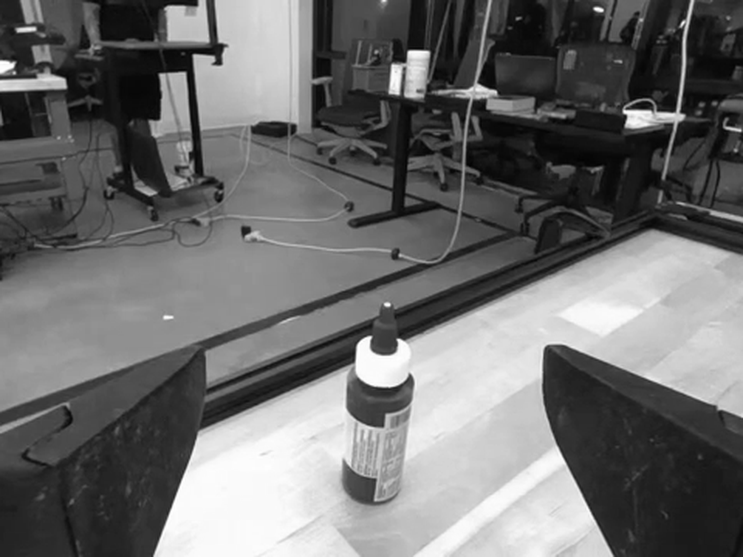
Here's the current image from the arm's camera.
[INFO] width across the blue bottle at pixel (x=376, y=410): 3 cm
